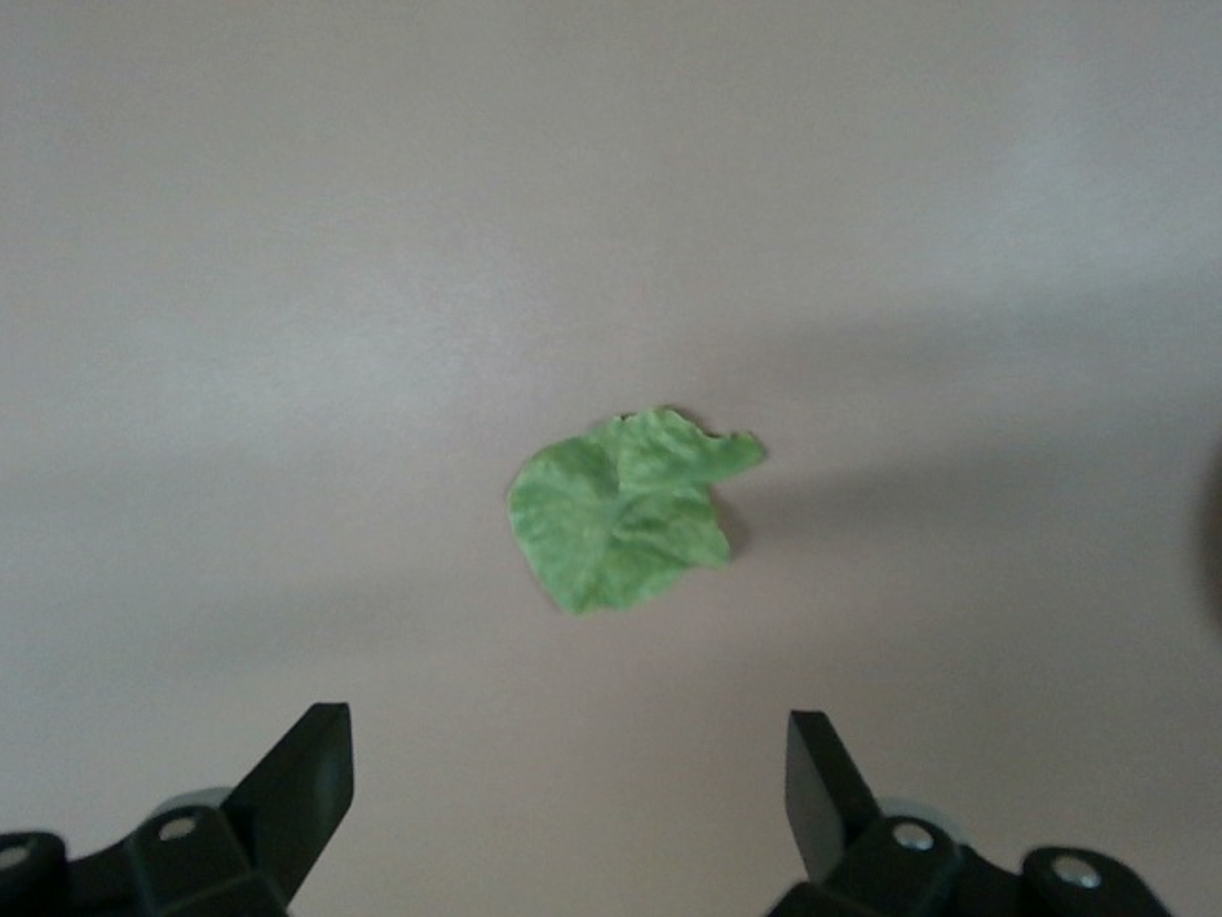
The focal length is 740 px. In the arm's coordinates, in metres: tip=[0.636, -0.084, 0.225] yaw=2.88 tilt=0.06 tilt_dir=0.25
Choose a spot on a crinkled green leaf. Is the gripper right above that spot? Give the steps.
Crinkled green leaf: pixel (613, 514)
Where the gripper would land: (620, 537)
Error right in the picture: about -0.003 m
Error up in the picture: about 0.012 m
Picture right, in the arm's axes = (cos(yaw), sin(yaw)) = (cos(2.88), sin(2.88)) = (-0.966, 0.259)
Picture up, in the arm's axes = (-sin(yaw), cos(yaw)) = (-0.259, -0.966)
Move = error right * picture right + error up * picture up = -0.003 * (-0.966, 0.259) + 0.012 * (-0.259, -0.966) = (0.000, -0.012) m
New position = tip + move = (0.636, -0.084) + (0.000, -0.012) = (0.636, -0.096) m
Length of the move = sqrt(0.000^2 + (-0.012)^2) = 0.012 m
Lined up (within 0.02 m)? 0.012 < 0.02, so yes
